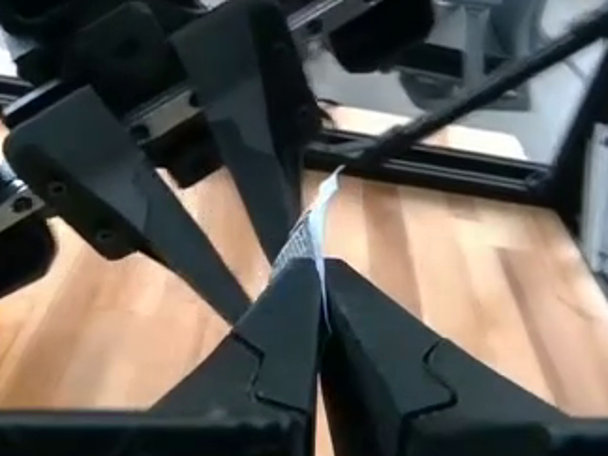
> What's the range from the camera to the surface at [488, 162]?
approximately 73.7 cm
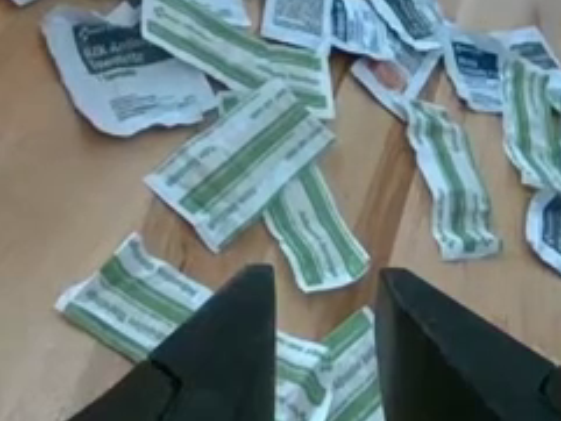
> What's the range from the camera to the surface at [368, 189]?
approximately 30.6 cm
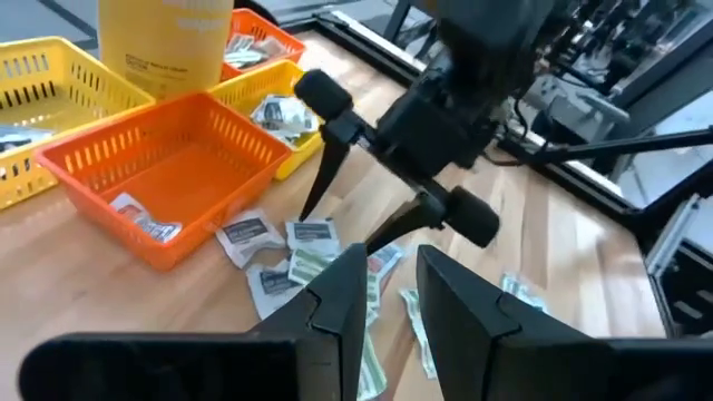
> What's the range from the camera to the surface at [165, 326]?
approximately 24.7 cm
